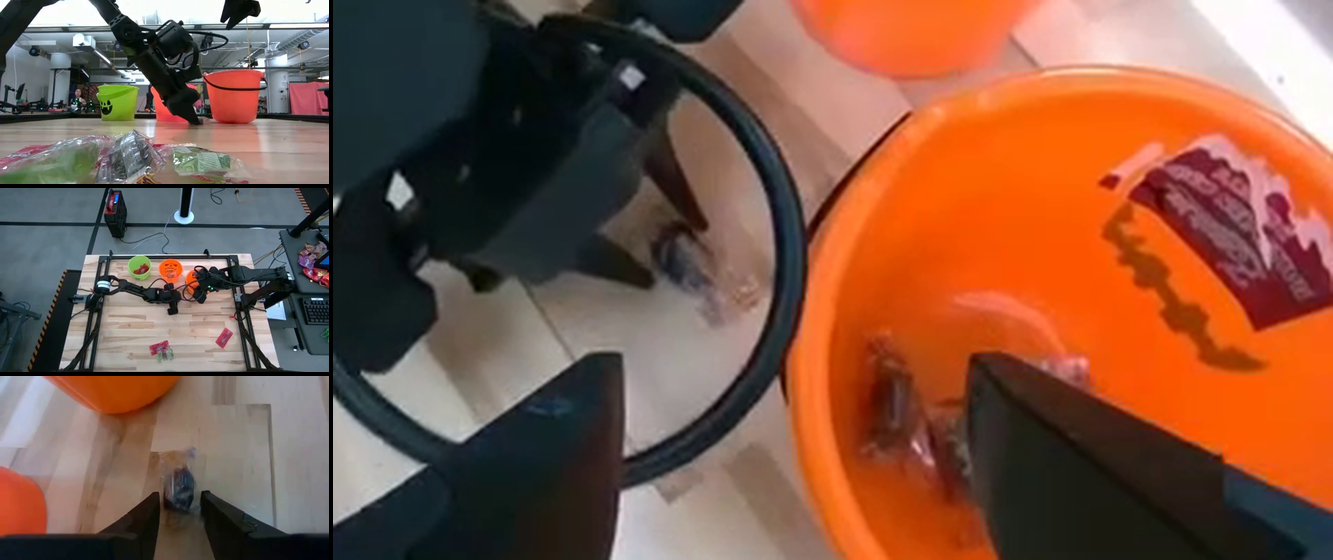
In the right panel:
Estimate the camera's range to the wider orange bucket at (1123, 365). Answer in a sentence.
Looking through the camera, the wider orange bucket at (1123, 365) is about 349 millimeters away.
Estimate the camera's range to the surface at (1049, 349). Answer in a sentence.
Looking through the camera, the surface at (1049, 349) is about 361 millimeters away.
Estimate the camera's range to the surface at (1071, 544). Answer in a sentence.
Looking through the camera, the surface at (1071, 544) is about 86 millimeters away.
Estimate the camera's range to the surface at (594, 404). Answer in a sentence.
Looking through the camera, the surface at (594, 404) is about 86 millimeters away.
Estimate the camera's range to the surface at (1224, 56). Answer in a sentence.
Looking through the camera, the surface at (1224, 56) is about 405 millimeters away.
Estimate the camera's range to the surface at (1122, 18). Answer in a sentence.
Looking through the camera, the surface at (1122, 18) is about 404 millimeters away.
